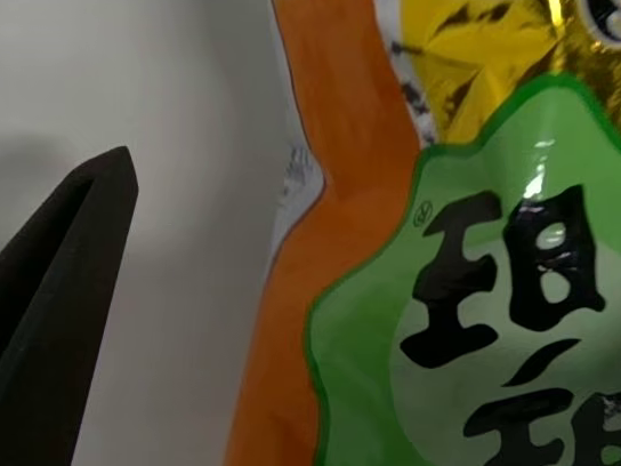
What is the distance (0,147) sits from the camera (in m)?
0.158

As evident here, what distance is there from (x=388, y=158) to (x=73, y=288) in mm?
45

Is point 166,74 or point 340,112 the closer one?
point 340,112

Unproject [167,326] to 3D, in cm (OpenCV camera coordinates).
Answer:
(-3.1, 2.0, 16.7)

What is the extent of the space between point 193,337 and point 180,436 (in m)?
0.024

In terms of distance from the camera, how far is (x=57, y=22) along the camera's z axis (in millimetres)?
153

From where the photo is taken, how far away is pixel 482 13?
0.300 feet

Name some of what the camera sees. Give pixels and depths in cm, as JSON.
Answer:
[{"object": "cookie", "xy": [496, 298], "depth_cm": 9.6}]

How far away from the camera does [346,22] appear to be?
0.100 meters

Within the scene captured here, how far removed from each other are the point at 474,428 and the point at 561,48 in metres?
0.052

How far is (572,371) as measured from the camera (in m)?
0.098

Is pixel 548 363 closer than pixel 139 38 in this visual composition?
Yes

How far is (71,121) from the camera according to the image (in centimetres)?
15.7

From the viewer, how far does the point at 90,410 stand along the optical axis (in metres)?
0.170

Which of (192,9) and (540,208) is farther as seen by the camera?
(192,9)

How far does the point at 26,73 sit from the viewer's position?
0.155 meters

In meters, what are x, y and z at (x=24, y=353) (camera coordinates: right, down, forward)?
(-0.031, 0.013, 0.082)
